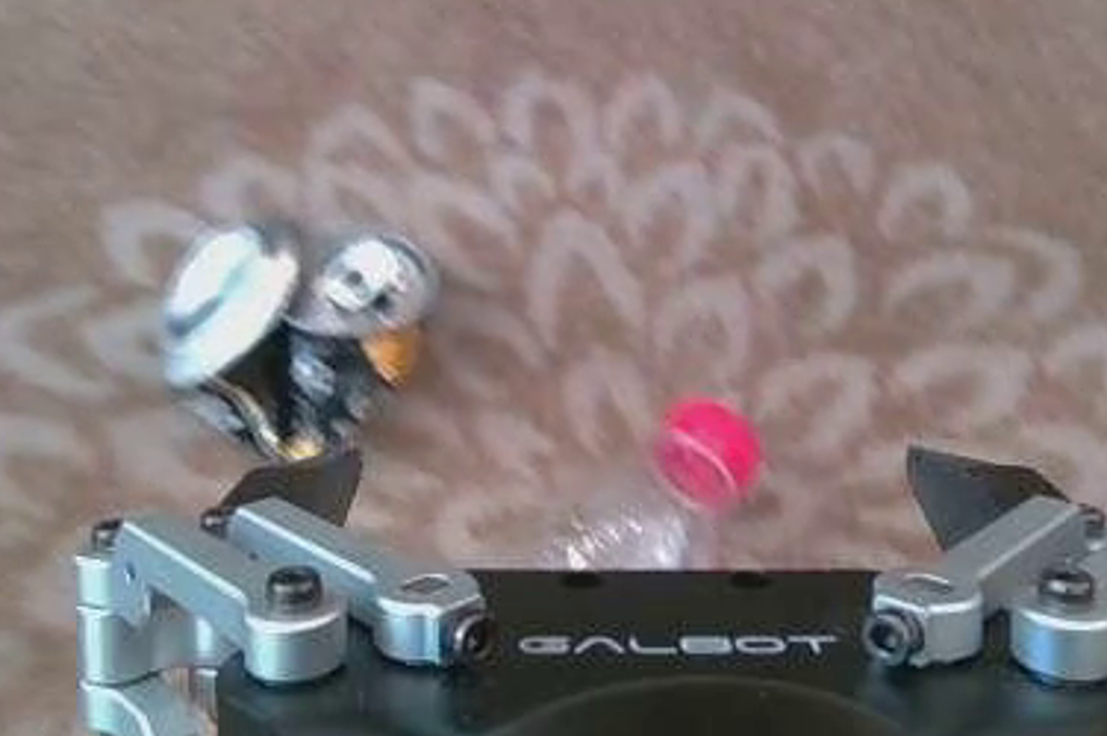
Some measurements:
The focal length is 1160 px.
In reality, the red cap @ x=708, y=454 is 32 millimetres wide.
The bottle @ x=658, y=519 is at a depth of 352 millimetres.
